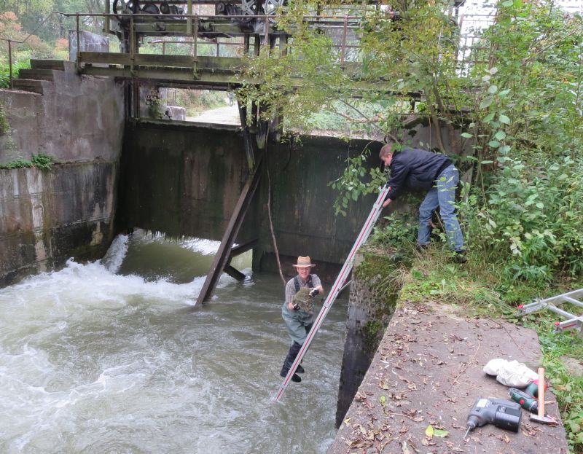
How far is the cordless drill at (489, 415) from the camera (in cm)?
253.7
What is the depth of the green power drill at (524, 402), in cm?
267.6
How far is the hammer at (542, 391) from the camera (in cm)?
254.6
